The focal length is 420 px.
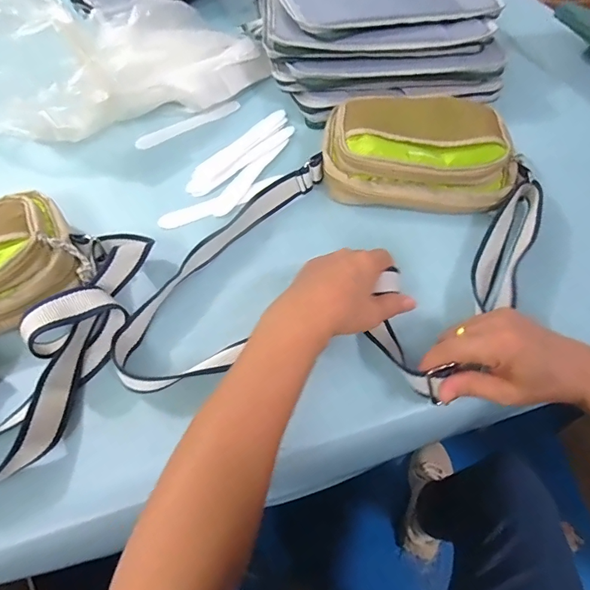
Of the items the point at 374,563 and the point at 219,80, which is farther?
the point at 374,563

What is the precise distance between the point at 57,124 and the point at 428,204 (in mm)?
469

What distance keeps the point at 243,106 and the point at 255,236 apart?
25.9cm

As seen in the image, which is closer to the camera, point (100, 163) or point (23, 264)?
point (23, 264)

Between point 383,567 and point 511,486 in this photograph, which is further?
point 383,567

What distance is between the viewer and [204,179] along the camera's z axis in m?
0.532

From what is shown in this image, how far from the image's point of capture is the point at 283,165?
546 mm

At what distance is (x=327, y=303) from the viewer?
0.303 metres

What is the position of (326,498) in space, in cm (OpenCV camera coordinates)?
(6.7, 43.4, 88.9)

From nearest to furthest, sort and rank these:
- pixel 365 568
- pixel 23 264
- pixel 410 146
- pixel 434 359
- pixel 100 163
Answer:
pixel 434 359, pixel 23 264, pixel 410 146, pixel 100 163, pixel 365 568

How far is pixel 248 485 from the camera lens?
0.234 metres

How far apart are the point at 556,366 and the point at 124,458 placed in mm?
346

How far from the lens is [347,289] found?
0.314 m

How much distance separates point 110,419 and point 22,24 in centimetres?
46.3

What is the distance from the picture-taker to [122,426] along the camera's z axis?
0.362m

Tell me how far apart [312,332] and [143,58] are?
0.476m

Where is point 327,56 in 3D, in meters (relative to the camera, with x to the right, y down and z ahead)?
(0.044, -0.322, 0.563)

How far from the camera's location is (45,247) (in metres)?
0.400

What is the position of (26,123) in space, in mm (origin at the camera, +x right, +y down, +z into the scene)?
(-377, -240, 584)

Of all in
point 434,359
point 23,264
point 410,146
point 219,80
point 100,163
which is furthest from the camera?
point 219,80

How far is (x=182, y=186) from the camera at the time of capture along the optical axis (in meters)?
0.528

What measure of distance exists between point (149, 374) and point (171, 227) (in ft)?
0.599

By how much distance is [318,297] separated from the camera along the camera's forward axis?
0.995ft
